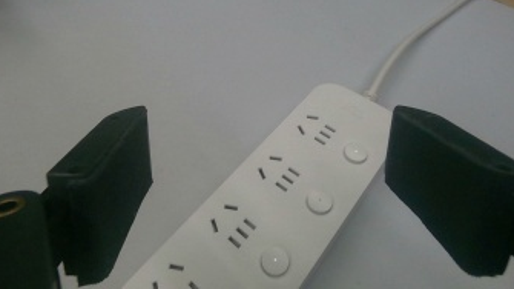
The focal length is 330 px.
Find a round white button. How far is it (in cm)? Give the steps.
Position in the image: (275, 262)
Edge pixels: (261, 261), (289, 261)
Size in the image = 289 − 261 = 28 px
Physical size ≈ 1.4 cm
Distance = focal length × physical size ÷ size in the image = 330 × 1.4 ÷ 28 = 16.5 cm
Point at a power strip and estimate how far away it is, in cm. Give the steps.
Position in the image: (252, 240)
Edge pixels: (231, 174), (318, 259)
Size in the image = √((318 − 231)² + (259 − 174)²) = 122 px
Physical size ≈ 6.6 cm
Distance = focal length × physical size ÷ size in the image = 330 × 6.6 ÷ 122 = 17.9 cm
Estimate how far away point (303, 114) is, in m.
0.231
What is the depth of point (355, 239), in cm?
20.7
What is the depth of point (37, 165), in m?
0.248
